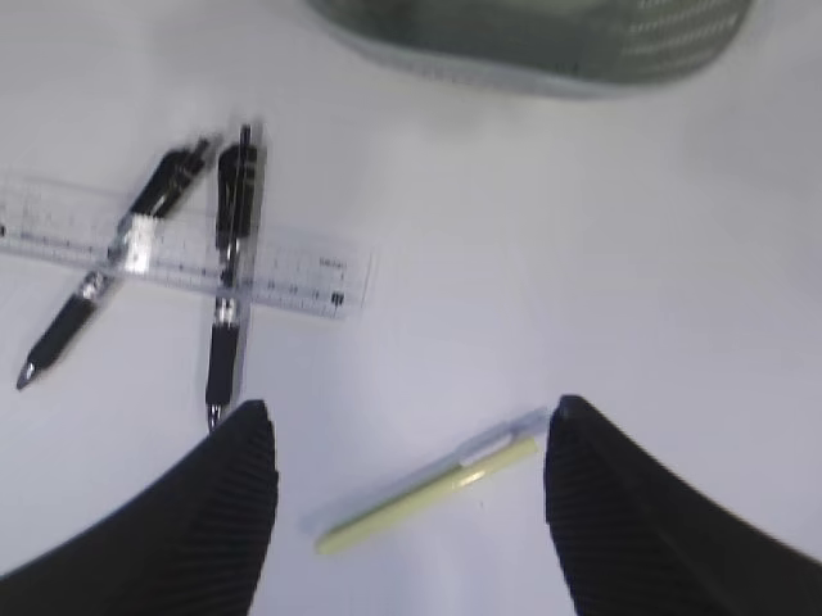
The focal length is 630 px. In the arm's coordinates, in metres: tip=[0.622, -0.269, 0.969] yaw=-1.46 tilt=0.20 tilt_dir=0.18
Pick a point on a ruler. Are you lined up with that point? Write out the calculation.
Ruler: pixel (297, 276)
Going straight down, the gripper lands at: (405, 254)
Error right in the image ≈ -0.047 m
Error up in the image ≈ -0.008 m
Image right, in the arm's axes = (cos(yaw), sin(yaw)) = (cos(-1.46), sin(-1.46)) = (0.111, -0.994)
Image up, in the arm's axes = (-sin(yaw), cos(yaw)) = (0.994, 0.111)
Move = error right × image right + error up × image up = -0.047 × (0.111, -0.994) + (-0.008) × (0.994, 0.111) = (-0.013, 0.046) m
Goal = tip + move = (0.622, -0.269) + (-0.013, 0.046) = (0.609, -0.223) m
Distance to move = √((-0.013)² + 0.046²) = 0.048 m
Lined up (within 0.02 m)? 0.048 ≥ 0.02, so no
